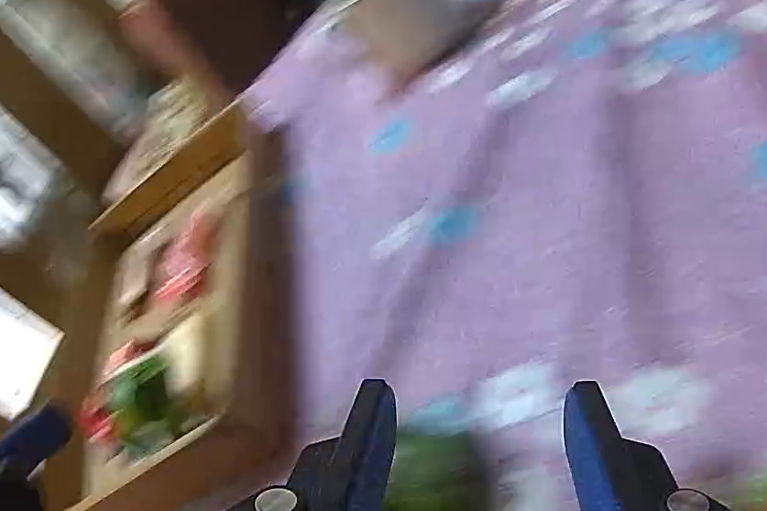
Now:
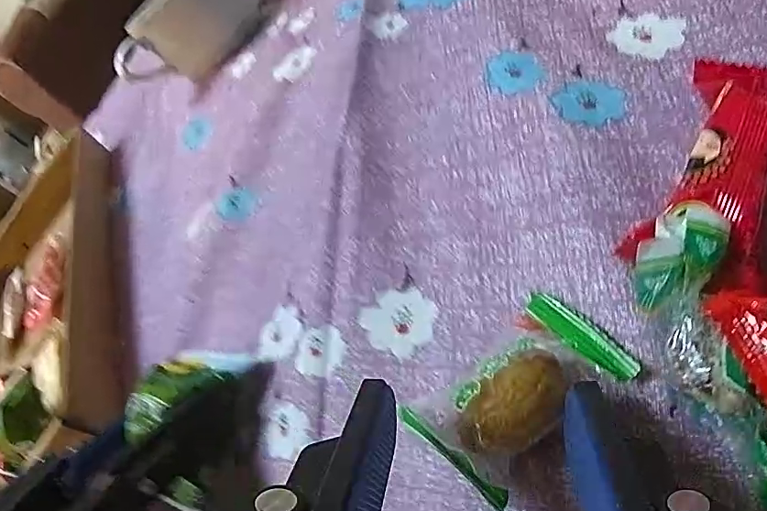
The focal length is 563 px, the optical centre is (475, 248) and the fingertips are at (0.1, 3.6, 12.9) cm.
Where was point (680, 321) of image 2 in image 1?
out of view
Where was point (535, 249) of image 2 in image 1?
out of view
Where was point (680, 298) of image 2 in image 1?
out of view
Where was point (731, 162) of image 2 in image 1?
out of view
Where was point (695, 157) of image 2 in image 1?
out of view
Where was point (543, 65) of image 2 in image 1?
out of view
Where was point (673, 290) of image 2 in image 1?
out of view
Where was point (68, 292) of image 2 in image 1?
[221, 274]
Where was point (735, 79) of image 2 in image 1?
out of view
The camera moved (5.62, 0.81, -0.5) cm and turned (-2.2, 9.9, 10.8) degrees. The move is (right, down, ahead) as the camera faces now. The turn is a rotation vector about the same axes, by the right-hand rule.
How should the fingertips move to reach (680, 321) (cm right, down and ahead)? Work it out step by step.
In image 1: out of view, so can't triangulate
Depth by eye ≈ 11.0 cm
Right of the camera ≈ 4.2 cm
Down from the camera ≈ 1.5 cm
From the fingertips = (right, down, depth) − fingertips = (4.2, 1.5, 11.0) − (0.1, 3.6, 12.9) = (4.1, -2.1, -1.9) cm
Between the fingers? no
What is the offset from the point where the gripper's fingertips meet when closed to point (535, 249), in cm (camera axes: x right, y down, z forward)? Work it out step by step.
In image 1: out of view, so can't triangulate
Depth by eye ≈ 15.8 cm
Right of the camera = (x − centre x) × depth / focal length = (535 − 475) × 15.8 / 563 = 1.7 cm
Down from the camera = (y − centre y) × depth / focal length = (249 − 248) × 15.8 / 563 = 0.0 cm
From the fingertips = (right, down, depth) − fingertips = (1.7, 0.0, 15.8) − (0.1, 3.6, 12.9) = (1.6, -3.6, 2.9) cm
Between the fingers? no
